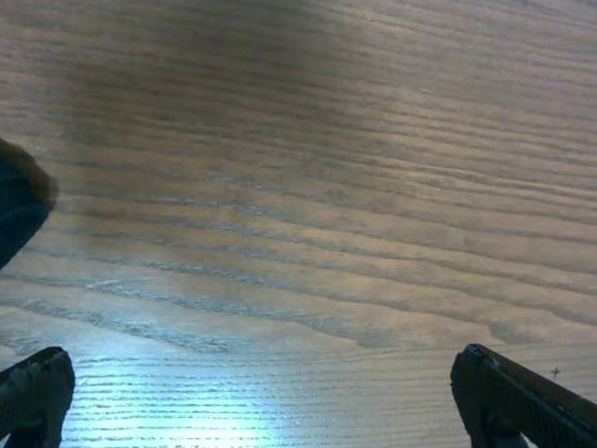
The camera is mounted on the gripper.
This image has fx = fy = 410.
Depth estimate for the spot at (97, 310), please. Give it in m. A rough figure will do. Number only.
0.17
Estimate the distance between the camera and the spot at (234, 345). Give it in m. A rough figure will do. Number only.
0.19
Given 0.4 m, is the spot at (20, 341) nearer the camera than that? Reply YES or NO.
YES.
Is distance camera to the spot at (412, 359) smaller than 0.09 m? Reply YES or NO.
NO.
